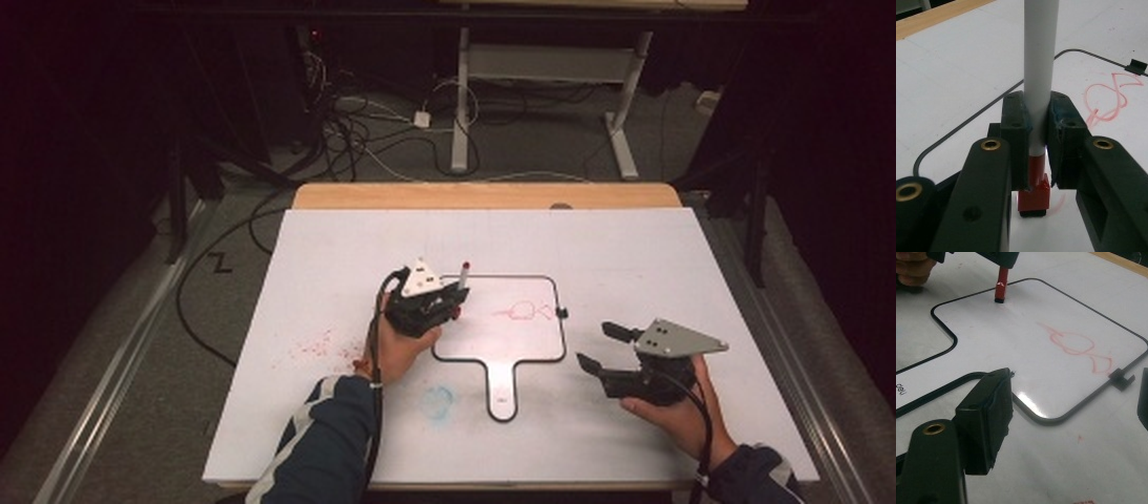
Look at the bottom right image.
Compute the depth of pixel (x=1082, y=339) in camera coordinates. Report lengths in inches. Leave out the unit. 9.3
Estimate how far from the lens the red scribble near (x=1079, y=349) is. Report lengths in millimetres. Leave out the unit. 224
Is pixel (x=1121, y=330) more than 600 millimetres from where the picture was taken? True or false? False
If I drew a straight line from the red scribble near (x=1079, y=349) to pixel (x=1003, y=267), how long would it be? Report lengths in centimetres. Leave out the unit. 11.6
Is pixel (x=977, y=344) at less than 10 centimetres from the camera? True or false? False
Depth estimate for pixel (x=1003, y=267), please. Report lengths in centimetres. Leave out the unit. 24.2
